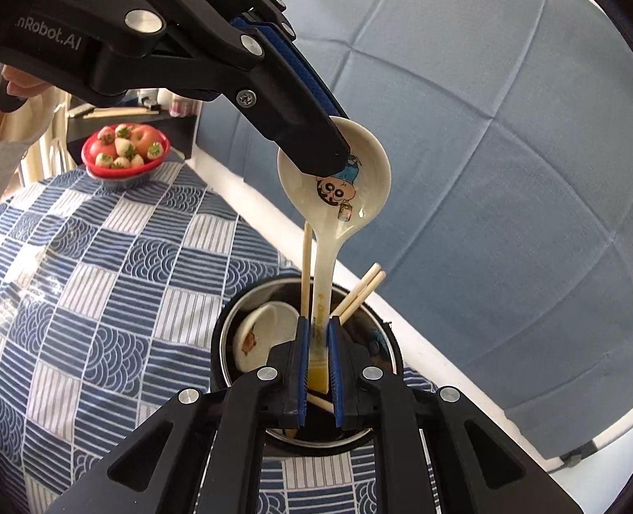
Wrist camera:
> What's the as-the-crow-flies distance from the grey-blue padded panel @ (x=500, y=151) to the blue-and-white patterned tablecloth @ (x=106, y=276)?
19.7 inches
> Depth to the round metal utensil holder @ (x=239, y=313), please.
4.9 inches
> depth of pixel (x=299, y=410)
2.6 inches
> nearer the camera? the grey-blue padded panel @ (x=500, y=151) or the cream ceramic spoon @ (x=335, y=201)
The cream ceramic spoon
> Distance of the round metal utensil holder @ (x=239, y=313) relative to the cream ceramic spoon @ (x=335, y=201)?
3.0 inches
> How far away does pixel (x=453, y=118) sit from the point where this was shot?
9.1 inches
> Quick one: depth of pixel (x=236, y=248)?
14.6 inches
